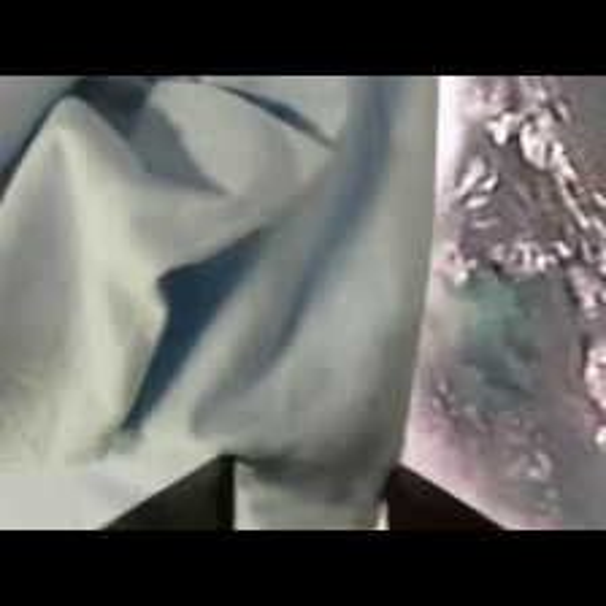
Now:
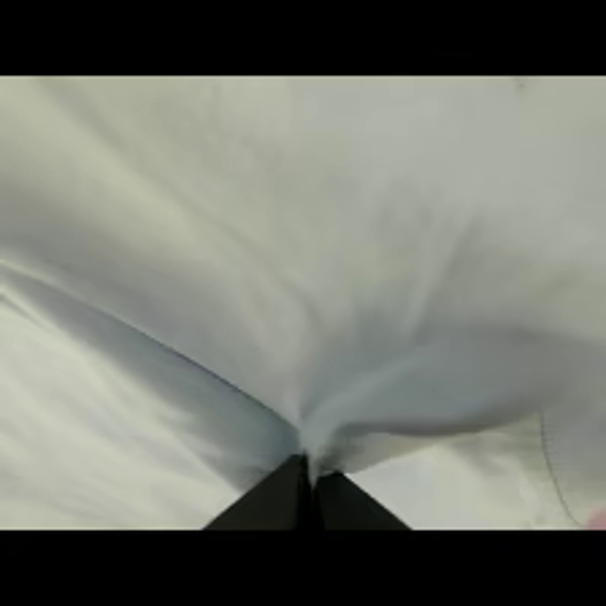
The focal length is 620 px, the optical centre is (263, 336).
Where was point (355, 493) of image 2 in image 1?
on the gripper
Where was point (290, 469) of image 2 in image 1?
on the gripper
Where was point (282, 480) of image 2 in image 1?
on the gripper
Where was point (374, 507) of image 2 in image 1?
on the gripper
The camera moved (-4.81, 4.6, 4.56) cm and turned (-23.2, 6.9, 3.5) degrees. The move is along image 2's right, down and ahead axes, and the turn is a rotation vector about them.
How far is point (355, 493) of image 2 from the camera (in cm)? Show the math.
Same point in image 1: it moves with the camera, so can't triangulate
Estimated depth ≈ 13.4 cm
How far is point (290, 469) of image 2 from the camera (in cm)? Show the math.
Same point in image 1: it moves with the camera, so can't triangulate
Estimated depth ≈ 15.2 cm
